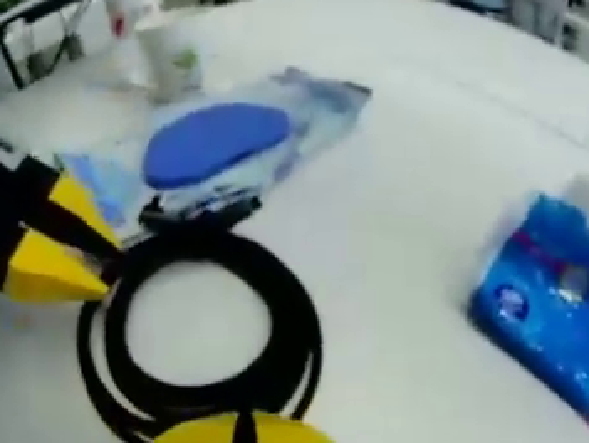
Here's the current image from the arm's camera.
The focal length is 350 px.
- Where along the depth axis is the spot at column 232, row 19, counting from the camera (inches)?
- approx. 22.3 in
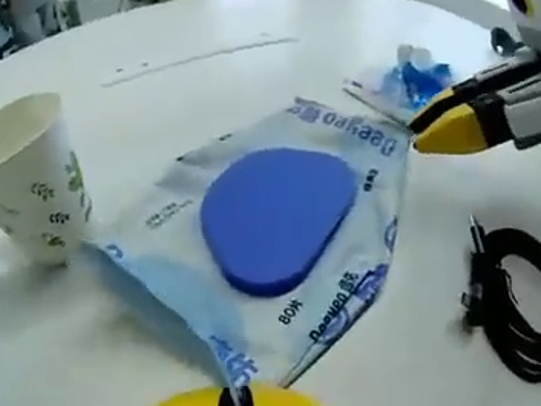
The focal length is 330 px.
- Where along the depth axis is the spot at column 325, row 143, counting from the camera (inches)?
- approx. 9.3 in
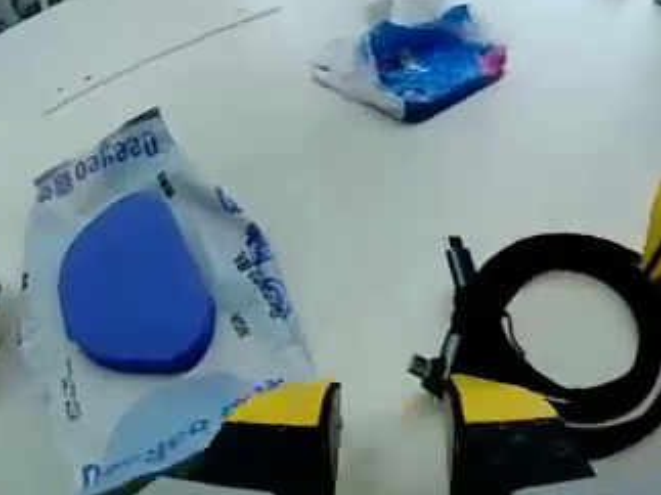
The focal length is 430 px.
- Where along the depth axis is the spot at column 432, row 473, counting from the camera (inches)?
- approx. 5.3 in
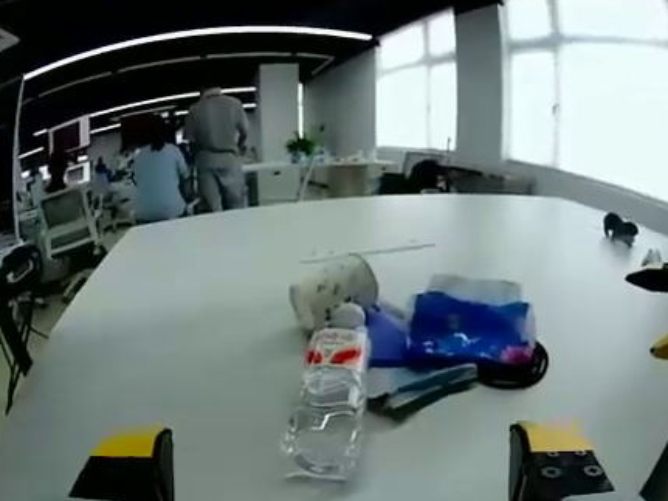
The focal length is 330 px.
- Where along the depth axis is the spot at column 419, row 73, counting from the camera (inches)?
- approx. 140.6 in
